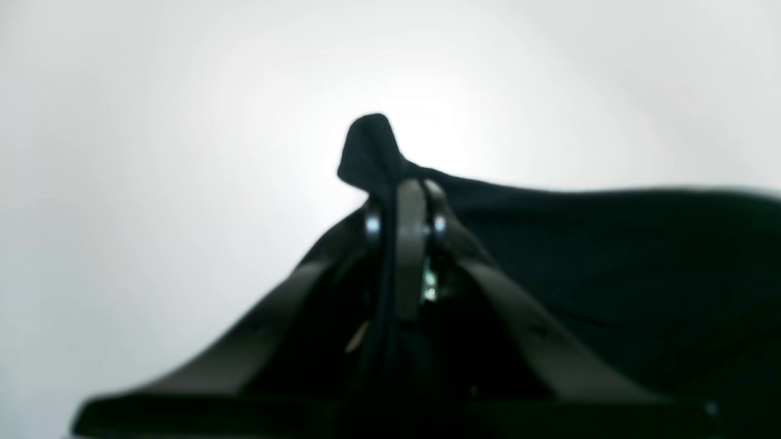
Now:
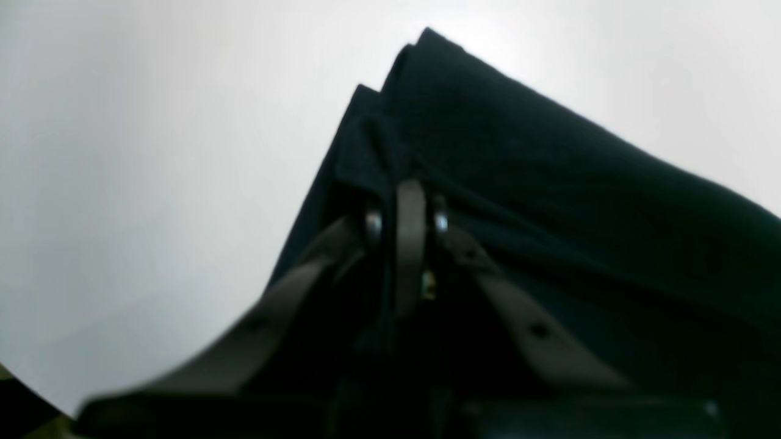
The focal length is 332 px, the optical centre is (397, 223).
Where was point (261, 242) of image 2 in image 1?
out of view
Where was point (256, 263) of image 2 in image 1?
out of view
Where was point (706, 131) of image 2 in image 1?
out of view
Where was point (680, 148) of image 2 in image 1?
out of view
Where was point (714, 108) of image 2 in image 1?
out of view
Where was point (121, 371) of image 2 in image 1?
out of view
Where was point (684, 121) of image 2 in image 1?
out of view
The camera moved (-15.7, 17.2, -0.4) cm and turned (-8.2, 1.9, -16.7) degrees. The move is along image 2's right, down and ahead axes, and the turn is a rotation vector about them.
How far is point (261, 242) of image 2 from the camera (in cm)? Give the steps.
Same point in image 1: out of view, so can't triangulate
Depth by eye: about 15.2 cm
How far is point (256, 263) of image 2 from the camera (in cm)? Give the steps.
Same point in image 1: out of view, so can't triangulate
Depth by eye: about 15.1 cm
